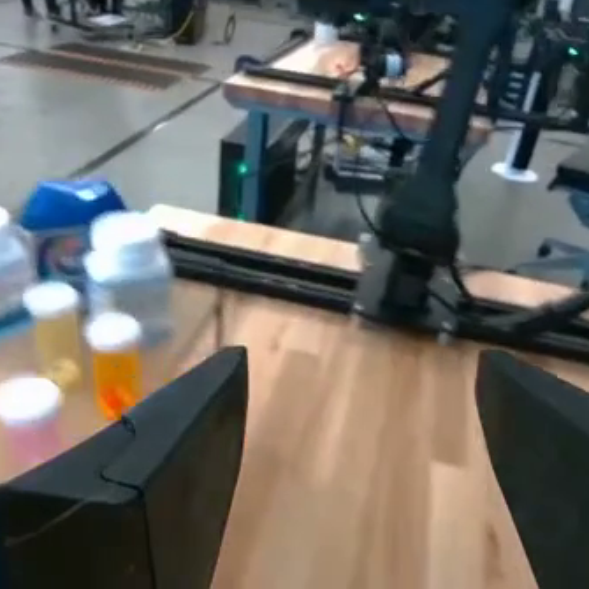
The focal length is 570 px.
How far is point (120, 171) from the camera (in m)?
3.00
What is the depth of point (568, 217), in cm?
309.3
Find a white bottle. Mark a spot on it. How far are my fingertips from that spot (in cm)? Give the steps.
Where the fingertips would meet: at (374, 376), depth ≈ 11.0 cm
White bottle: at (129, 266), depth ≈ 35.8 cm
Forward = object depth - fingertip depth = 35.8 - 11.0 = 24.8 cm
Right of the fingertips ≈ -13.1 cm
Down from the fingertips ≈ -2.6 cm
Total distance = sqrt(forward^2 + right^2 + down^2) = sqrt(24.8^2 + (-13.1)^2 + (-2.6)^2) = 28.2 cm
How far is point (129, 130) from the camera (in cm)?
353.5
